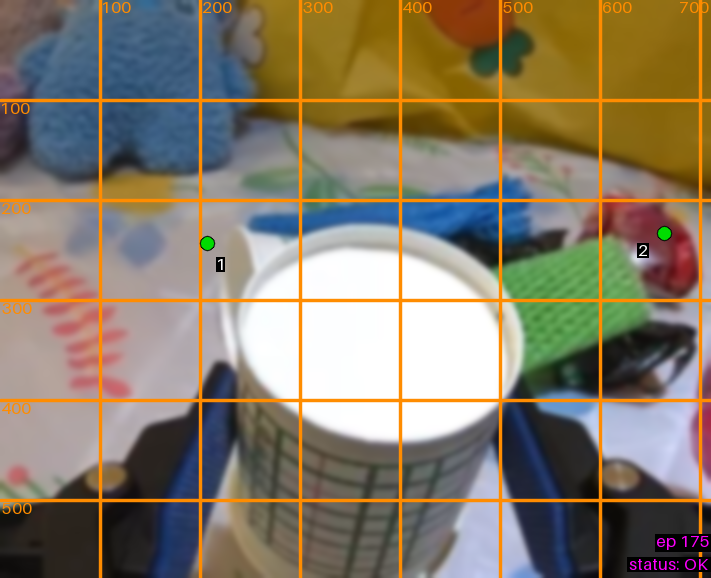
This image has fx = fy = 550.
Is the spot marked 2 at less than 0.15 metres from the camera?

no

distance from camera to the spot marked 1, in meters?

about 0.328 metres

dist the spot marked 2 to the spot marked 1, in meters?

about 0.298 metres

